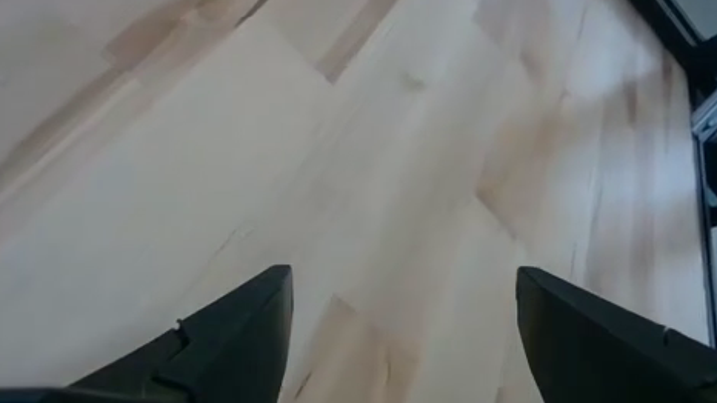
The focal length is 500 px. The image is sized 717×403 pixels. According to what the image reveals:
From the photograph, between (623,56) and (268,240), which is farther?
(623,56)

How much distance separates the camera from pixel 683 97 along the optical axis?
0.522m

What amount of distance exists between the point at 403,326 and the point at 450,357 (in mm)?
25

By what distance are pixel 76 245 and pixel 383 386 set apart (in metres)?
0.108

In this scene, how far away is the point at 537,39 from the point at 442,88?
138mm

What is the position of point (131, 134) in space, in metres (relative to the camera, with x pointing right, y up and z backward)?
(-0.069, 0.020, -0.151)

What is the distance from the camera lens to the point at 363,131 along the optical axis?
21.4 centimetres

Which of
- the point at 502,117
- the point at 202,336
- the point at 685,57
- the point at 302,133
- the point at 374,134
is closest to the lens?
the point at 202,336

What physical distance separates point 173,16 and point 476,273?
0.531 feet

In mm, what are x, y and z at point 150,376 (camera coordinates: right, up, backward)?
(-25, -21, -60)

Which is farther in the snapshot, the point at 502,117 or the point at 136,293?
the point at 502,117

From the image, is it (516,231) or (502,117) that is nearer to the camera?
(516,231)

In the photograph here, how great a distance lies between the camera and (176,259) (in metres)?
0.147

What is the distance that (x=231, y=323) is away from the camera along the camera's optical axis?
76 millimetres

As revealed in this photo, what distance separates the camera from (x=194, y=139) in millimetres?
164

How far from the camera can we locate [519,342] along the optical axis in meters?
0.226

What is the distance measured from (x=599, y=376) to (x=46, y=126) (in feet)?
0.480

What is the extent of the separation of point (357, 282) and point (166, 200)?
0.238 ft

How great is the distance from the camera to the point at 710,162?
1.995ft

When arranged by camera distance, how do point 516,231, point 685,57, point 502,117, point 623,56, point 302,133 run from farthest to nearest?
point 685,57 → point 623,56 → point 502,117 → point 516,231 → point 302,133

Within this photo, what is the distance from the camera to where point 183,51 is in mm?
173

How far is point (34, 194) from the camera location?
130mm

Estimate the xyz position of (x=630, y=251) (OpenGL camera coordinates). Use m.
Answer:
(0.178, -0.033, -0.324)
